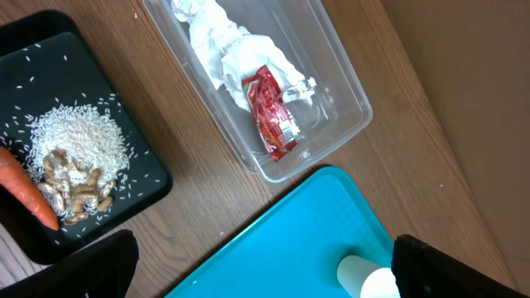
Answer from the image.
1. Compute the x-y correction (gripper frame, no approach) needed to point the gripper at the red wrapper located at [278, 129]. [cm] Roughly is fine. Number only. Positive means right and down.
2, 8
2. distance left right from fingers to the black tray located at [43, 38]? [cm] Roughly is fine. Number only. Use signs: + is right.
-29
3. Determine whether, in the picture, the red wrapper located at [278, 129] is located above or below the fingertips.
above
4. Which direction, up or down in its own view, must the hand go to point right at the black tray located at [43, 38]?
up
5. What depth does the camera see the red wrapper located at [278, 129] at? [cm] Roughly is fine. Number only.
40
